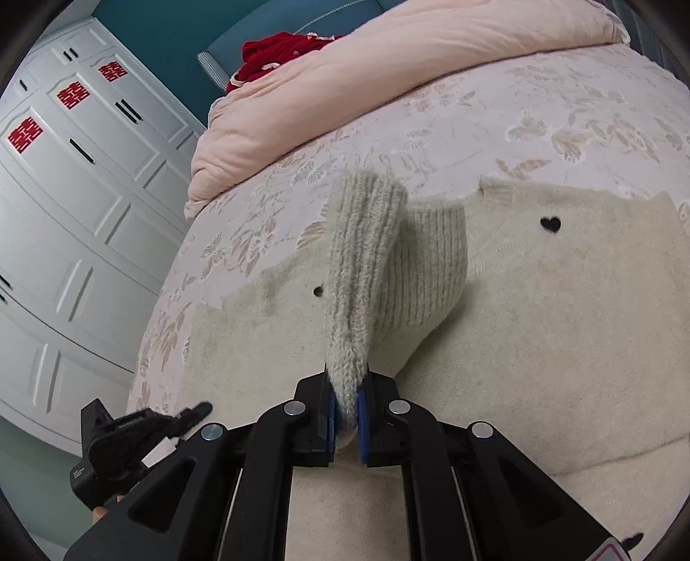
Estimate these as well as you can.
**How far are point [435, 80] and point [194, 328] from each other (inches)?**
about 27.6 inches

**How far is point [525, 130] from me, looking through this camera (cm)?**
about 24.0 centimetres

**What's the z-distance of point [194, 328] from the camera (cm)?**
about 37.9 centimetres

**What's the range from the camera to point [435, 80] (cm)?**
about 44.1 centimetres

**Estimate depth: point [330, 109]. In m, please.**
about 0.484 metres

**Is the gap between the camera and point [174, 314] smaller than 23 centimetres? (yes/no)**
no

